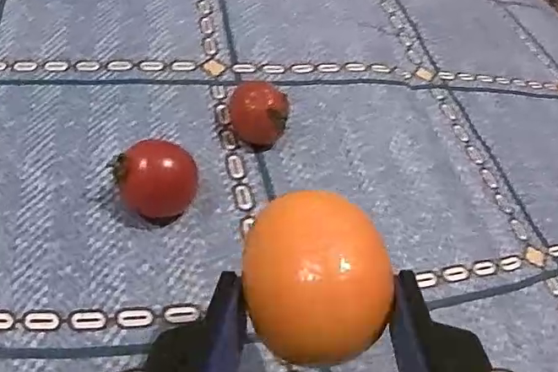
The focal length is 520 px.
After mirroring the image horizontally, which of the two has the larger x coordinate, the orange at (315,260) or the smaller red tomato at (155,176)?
the smaller red tomato
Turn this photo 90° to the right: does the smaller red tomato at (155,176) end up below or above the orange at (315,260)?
above
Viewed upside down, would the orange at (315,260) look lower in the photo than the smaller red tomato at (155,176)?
no
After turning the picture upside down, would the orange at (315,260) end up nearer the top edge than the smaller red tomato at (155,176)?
yes
